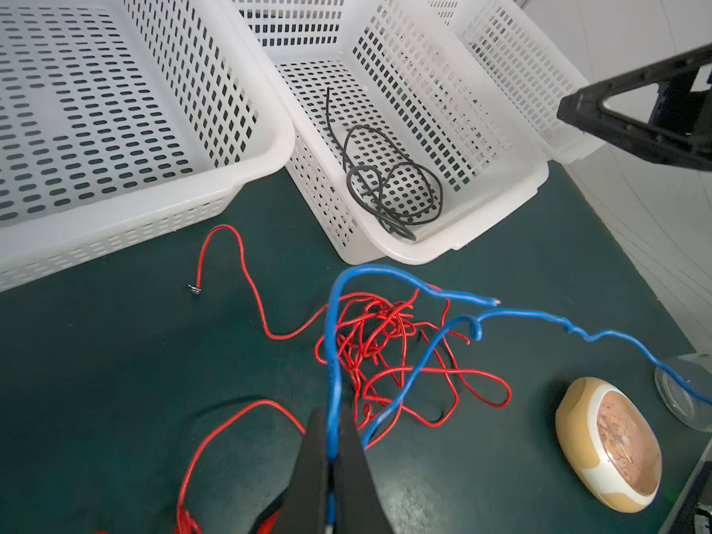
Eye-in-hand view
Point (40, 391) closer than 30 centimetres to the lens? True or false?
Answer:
true
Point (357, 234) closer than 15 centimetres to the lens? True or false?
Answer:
false
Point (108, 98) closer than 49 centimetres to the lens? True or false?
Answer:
true
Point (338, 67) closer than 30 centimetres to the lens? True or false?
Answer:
false
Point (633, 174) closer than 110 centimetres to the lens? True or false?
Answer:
true
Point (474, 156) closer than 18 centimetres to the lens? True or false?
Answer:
false
